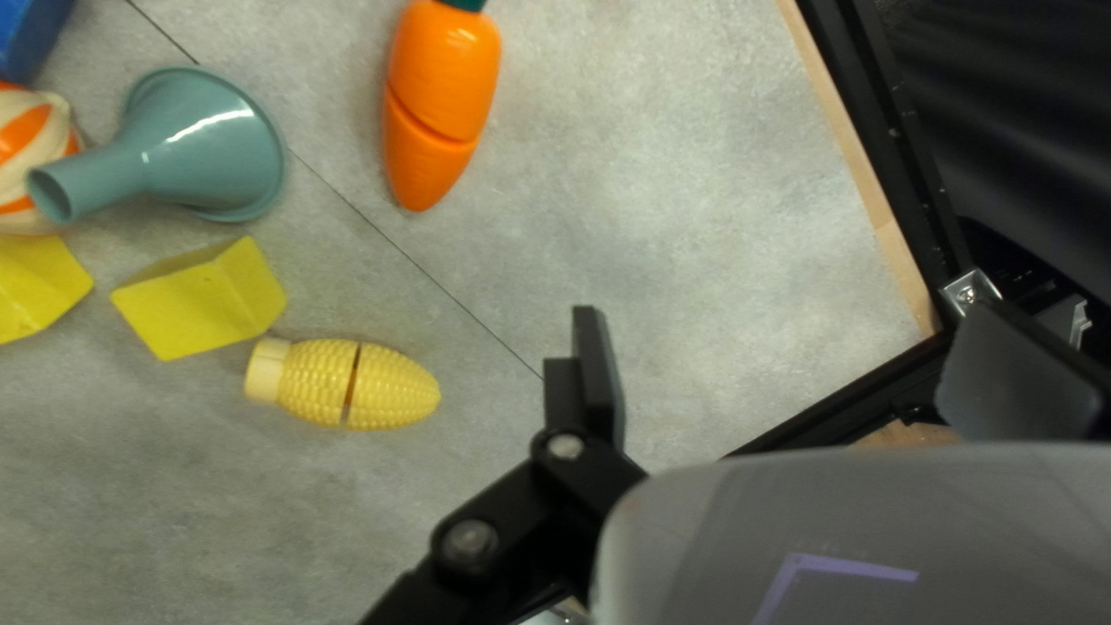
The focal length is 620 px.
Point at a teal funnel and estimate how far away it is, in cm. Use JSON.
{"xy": [194, 155], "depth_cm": 19.7}
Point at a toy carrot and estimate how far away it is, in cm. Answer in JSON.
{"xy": [441, 81], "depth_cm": 18.8}
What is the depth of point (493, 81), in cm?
19.9
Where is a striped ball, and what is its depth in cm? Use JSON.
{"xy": [40, 139], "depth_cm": 17.9}
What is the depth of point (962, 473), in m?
0.079
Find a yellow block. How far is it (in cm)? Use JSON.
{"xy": [202, 300], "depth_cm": 21.7}
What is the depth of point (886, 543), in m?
0.070
